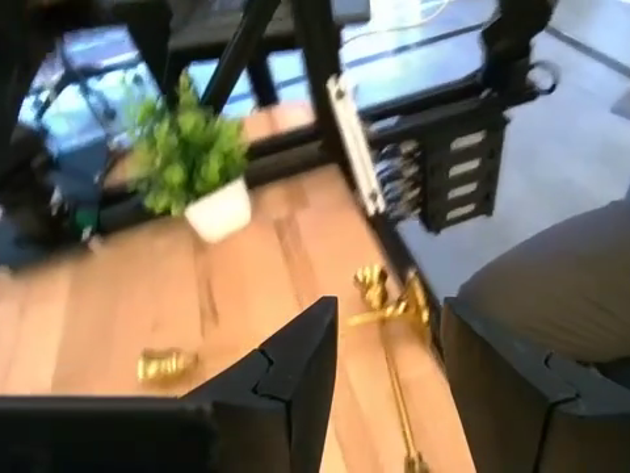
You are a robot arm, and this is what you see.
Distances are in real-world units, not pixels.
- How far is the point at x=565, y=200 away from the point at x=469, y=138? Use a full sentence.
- The direct distance between the point at x=565, y=200 and the point at x=469, y=138 works out to 120.3 centimetres.
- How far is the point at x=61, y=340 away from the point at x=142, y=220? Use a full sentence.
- The direct distance between the point at x=61, y=340 and the point at x=142, y=220 works out to 16.3 centimetres.
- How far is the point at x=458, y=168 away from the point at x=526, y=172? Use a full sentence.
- The direct distance between the point at x=458, y=168 and the point at x=526, y=172 works out to 125.9 centimetres.
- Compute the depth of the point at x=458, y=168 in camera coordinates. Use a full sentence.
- The estimated depth of the point at x=458, y=168 from the camera is 58.9 centimetres.
